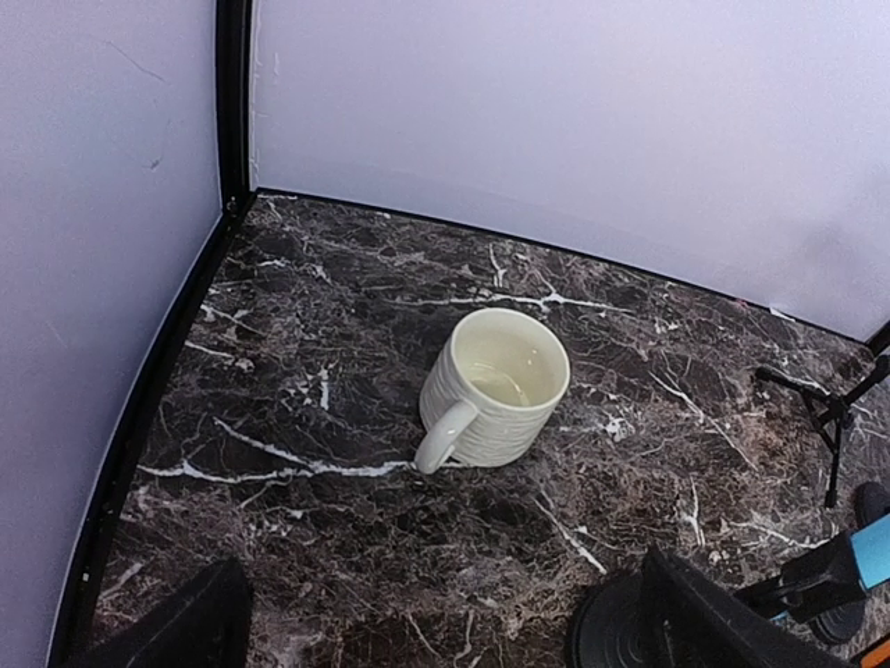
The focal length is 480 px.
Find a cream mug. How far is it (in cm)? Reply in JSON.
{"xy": [495, 414], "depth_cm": 31.2}
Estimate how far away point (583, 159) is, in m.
0.51
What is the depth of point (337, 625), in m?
0.27
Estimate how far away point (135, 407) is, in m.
0.36
